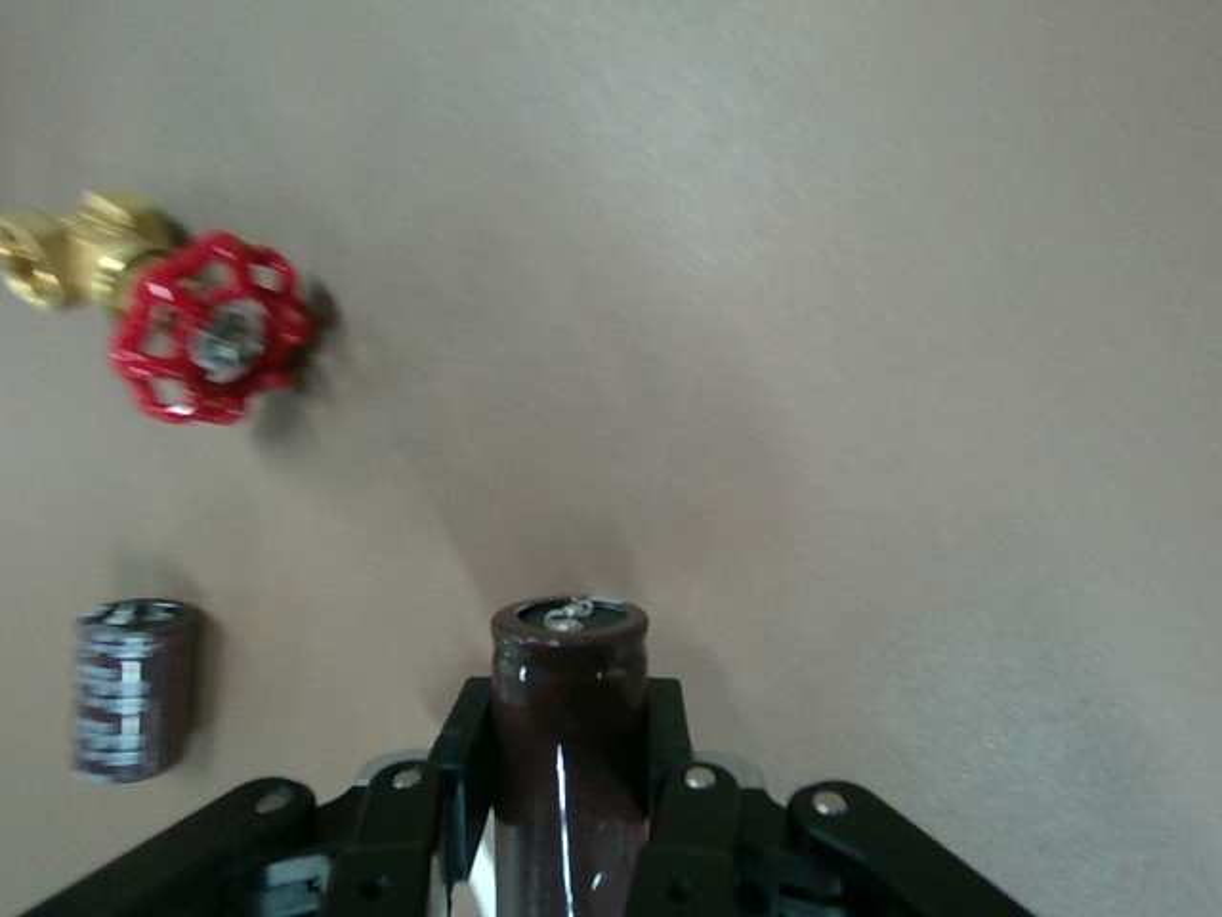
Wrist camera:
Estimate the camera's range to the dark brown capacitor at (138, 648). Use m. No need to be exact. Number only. 0.21
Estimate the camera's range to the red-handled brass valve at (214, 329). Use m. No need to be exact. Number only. 0.18
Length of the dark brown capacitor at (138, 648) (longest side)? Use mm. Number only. 52
